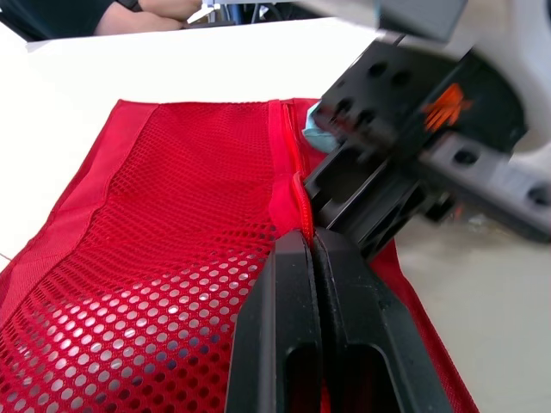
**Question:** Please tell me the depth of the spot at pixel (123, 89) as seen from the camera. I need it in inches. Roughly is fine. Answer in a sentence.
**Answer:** In camera coordinates, the spot at pixel (123, 89) has a depth of 14 inches.

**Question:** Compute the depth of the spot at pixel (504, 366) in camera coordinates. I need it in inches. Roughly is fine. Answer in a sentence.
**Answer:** The z-distance from the camera to the spot at pixel (504, 366) is 5 inches.

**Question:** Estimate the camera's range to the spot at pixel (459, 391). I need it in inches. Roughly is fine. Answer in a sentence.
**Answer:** Judging by eye, the spot at pixel (459, 391) is 5 inches from the camera.

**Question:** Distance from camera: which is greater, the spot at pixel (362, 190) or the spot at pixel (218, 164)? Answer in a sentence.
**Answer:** Ranking the spot at pixel (362, 190) and the spot at pixel (218, 164) by depth, the farther comes out as the spot at pixel (218, 164).

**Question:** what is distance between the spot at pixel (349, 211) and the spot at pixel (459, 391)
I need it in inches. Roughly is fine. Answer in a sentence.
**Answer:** The real-world distance between the spot at pixel (349, 211) and the spot at pixel (459, 391) is approximately 3 inches.

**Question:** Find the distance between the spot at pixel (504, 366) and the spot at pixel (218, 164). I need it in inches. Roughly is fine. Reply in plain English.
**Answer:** Straight-line distance, the spot at pixel (504, 366) to the spot at pixel (218, 164): 6 inches.

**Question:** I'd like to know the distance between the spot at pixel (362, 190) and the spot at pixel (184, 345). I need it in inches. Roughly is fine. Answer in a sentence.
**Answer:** Going straight from the spot at pixel (362, 190) to the spot at pixel (184, 345) covers 3 inches.

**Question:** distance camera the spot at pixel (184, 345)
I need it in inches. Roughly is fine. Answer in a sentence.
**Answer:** The distance between the lens and the spot at pixel (184, 345) is 4 inches.

